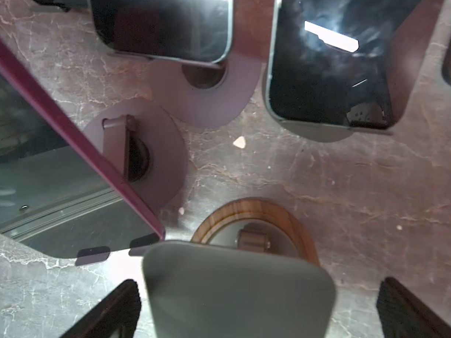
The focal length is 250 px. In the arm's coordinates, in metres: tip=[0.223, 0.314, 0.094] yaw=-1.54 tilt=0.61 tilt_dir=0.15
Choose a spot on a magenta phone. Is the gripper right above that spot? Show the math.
Magenta phone: pixel (0, 129)
Spot straight below the gripper: (252, 294)
Gap right in the image ≈ -0.080 m
Gap up in the image ≈ 0.055 m
Image right, in the arm's axes = (cos(yaw), sin(yaw)) = (cos(-1.54), sin(-1.54)) = (0.031, -1.000)
Image up, in the arm's axes = (-sin(yaw), cos(yaw)) = (1.000, 0.031)
Move = gap right * image right + gap up * image up = -0.080 * (0.031, -1.000) + 0.055 * (1.000, 0.031) = (0.053, 0.082) m
Target = tip + move = (0.223, 0.314) + (0.053, 0.082) = (0.276, 0.396) m
Distance to move = sqrt(0.053^2 + 0.082^2) = 0.098 m
Lined up (within 0.02 m)? 0.098 >= 0.02, so no
